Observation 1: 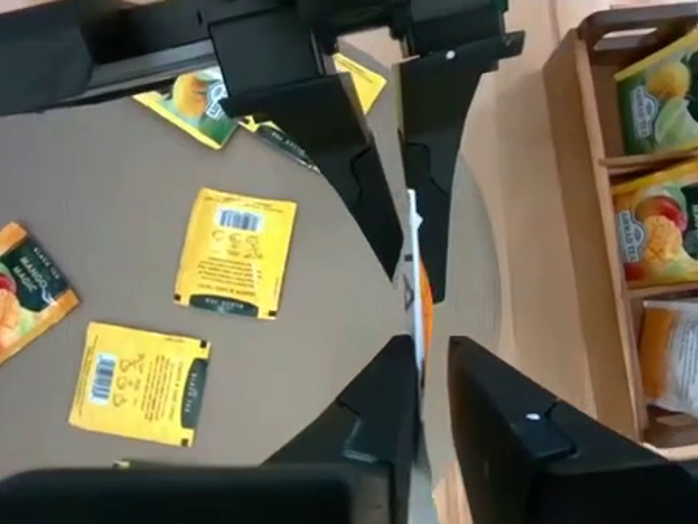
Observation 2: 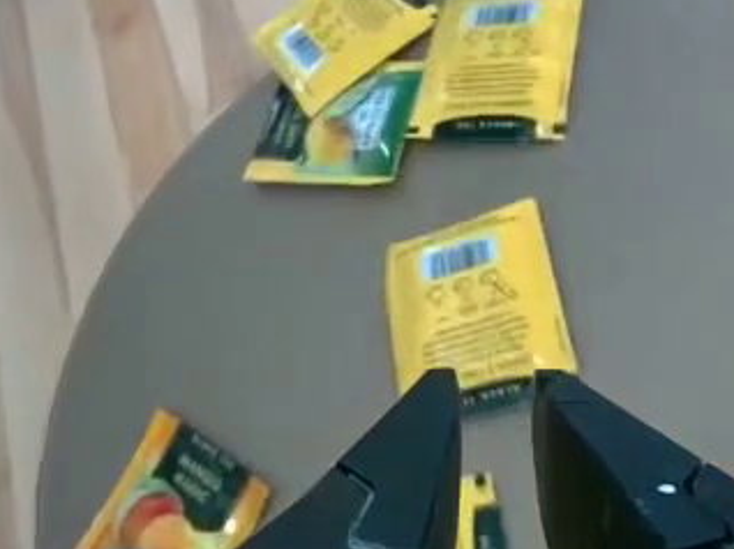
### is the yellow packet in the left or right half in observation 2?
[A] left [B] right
B

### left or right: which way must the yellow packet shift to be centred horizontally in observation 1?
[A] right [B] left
A

